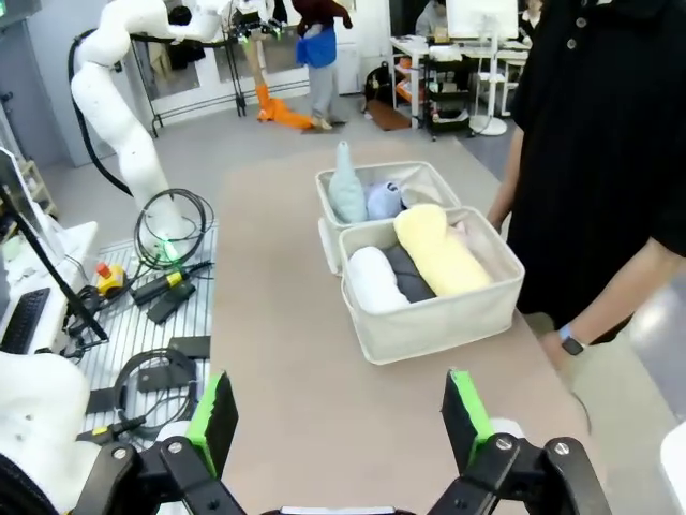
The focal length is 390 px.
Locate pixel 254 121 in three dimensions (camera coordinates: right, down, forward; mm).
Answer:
(-942, -1525, 3843)

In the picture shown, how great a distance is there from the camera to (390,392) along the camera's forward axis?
614mm

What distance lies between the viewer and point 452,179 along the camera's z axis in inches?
103.93

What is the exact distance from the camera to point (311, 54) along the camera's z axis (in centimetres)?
289.9

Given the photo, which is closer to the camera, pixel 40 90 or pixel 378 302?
pixel 378 302

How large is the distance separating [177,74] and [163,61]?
23.6 centimetres

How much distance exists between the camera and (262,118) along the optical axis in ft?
12.43

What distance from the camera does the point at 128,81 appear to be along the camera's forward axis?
338.2 cm

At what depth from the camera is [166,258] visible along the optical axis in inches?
42.92

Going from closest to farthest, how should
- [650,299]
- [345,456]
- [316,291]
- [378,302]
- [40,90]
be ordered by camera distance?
[345,456], [378,302], [316,291], [650,299], [40,90]

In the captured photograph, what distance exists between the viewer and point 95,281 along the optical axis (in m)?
1.11

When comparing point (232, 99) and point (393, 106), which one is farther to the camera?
point (232, 99)

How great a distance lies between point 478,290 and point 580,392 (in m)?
1.29

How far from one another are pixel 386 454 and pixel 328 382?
0.16m

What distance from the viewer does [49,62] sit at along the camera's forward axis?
9.347ft

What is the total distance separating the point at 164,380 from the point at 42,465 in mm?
483

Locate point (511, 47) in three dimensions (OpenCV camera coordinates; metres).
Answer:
(1.546, -2.010, 2.951)

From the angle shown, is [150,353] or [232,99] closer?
[150,353]

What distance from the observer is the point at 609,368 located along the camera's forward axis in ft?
4.86

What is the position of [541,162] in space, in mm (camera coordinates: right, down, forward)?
(358, -188, 624)

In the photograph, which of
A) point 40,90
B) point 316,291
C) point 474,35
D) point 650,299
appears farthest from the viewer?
point 40,90

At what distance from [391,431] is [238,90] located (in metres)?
4.24

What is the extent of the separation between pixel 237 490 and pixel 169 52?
4.44 meters
